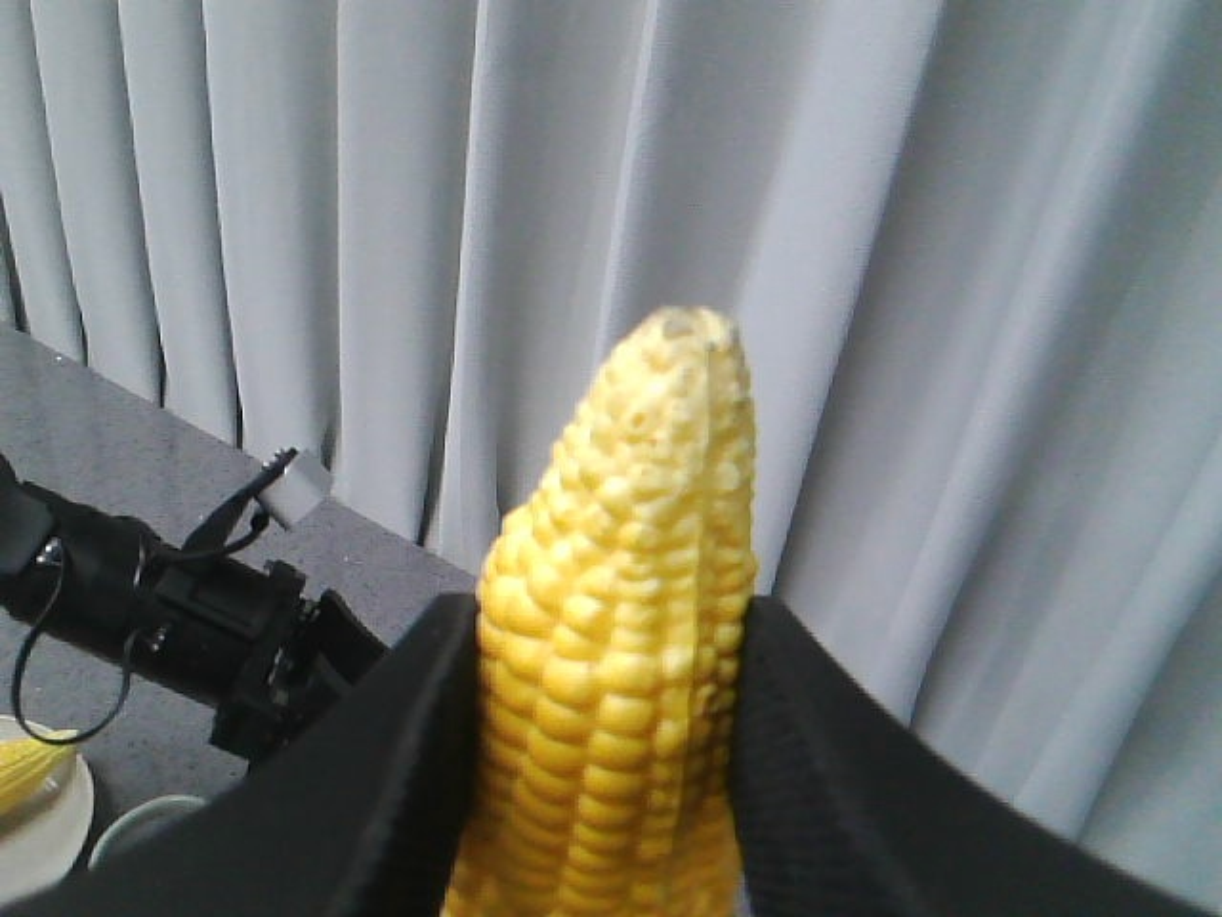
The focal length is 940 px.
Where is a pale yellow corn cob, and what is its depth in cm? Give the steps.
Position in the image: (617, 581)
Endpoints: (482, 607), (739, 620)
Span in the image = sqrt((739 - 482)**2 + (620 - 607)**2) = 257 px
Actual span ~ 2.9 cm
Depth = focal length * actual span / span in the image = 940 * 2.9 / 257 = 10.6 cm
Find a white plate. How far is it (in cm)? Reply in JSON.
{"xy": [41, 845], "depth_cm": 60.5}
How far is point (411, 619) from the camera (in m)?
0.837
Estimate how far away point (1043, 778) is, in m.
0.651
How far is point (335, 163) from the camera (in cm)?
74.2
